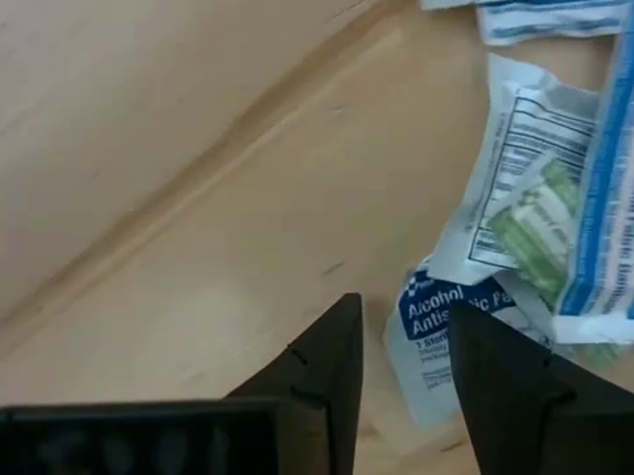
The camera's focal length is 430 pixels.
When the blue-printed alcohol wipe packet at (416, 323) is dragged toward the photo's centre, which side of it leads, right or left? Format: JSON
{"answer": "left"}
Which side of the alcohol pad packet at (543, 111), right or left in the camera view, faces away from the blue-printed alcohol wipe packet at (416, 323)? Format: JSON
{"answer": "right"}
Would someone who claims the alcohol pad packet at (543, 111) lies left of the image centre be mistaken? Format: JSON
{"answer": "yes"}
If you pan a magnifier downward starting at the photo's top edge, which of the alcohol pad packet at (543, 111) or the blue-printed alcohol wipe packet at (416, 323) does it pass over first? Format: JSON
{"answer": "the alcohol pad packet"}
